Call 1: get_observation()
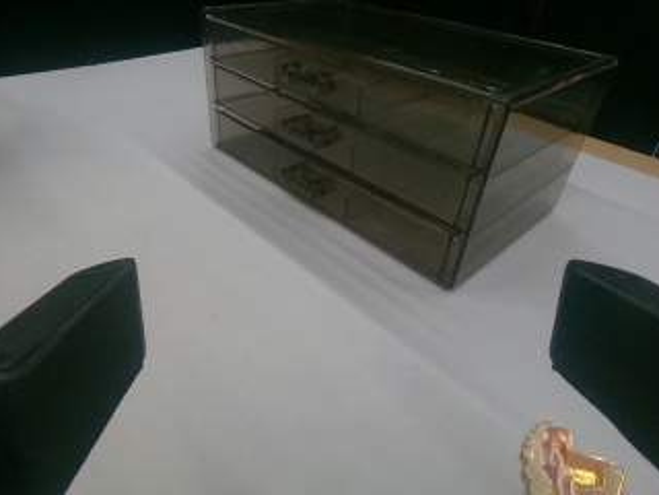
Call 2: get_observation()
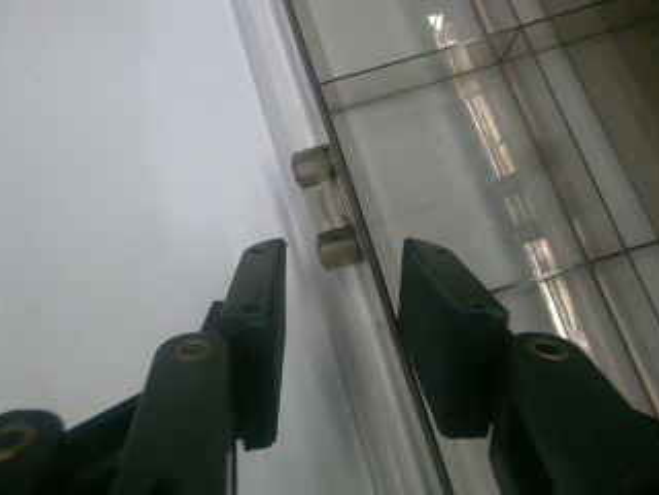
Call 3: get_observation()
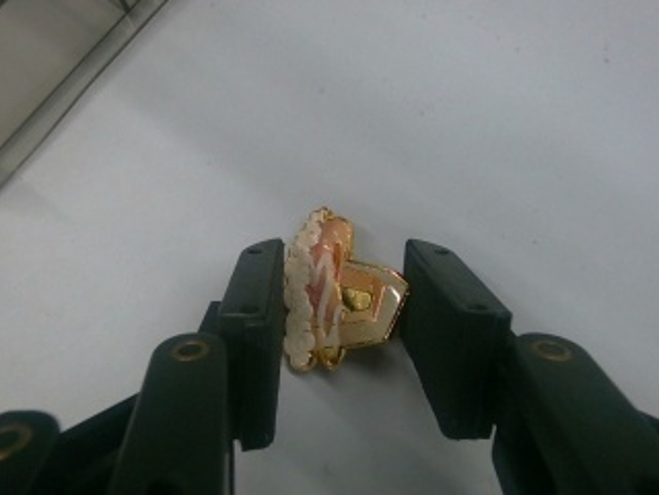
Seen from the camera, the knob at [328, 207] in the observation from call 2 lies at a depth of 14.5 cm.
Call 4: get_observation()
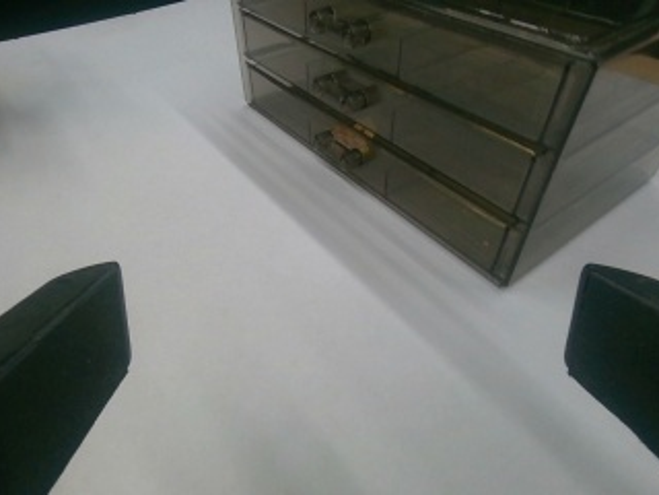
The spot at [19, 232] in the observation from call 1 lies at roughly 26.1 cm from the camera.
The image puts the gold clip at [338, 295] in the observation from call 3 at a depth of 10.1 cm.
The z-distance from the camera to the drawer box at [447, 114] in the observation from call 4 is 19.1 cm.
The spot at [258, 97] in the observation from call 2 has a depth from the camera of 15.3 cm.
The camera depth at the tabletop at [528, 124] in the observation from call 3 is 12.5 cm.
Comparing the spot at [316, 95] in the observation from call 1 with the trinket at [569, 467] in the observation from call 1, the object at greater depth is the spot at [316, 95] in the observation from call 1.
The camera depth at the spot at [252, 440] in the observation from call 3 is 7.0 cm.
